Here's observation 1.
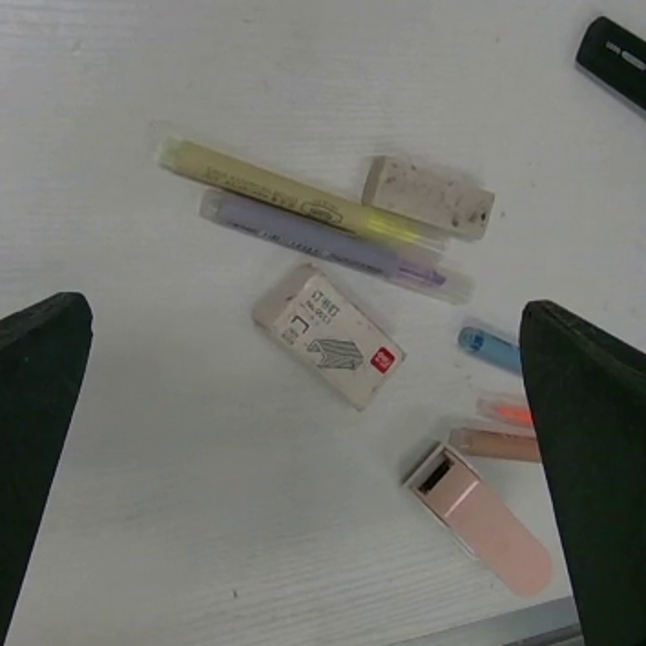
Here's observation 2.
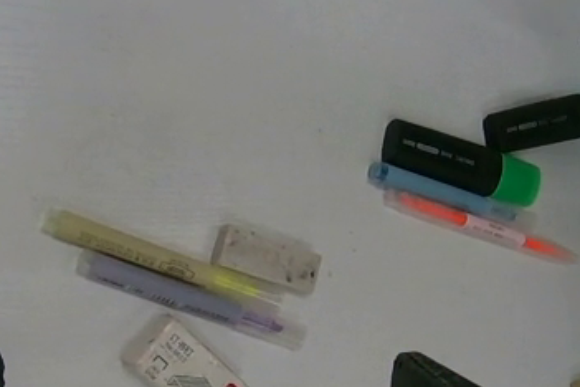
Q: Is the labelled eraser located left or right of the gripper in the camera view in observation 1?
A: right
